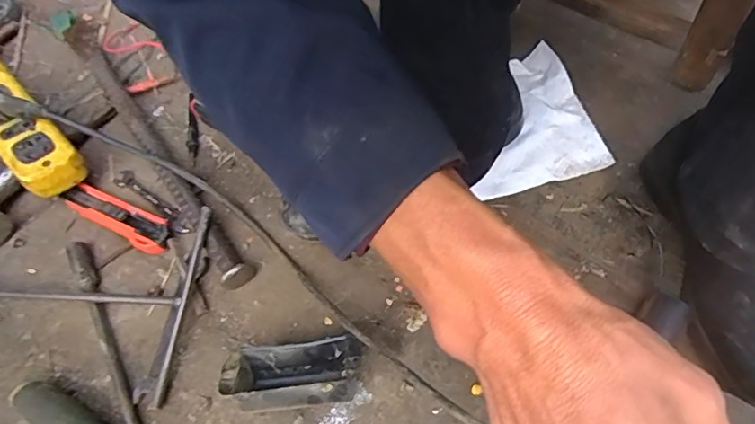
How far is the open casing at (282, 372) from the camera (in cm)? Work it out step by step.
Edge pixels: (218, 383), (359, 366)
Real span ≈ 11.4 cm
Apparent span = √((359 - 218)² + (383 - 366)²) = 142 px
Focal length ≈ 520 px
Distance from the camera = focal length × real span / apparent span = 520 × 11.4 / 142 = 41.7 cm
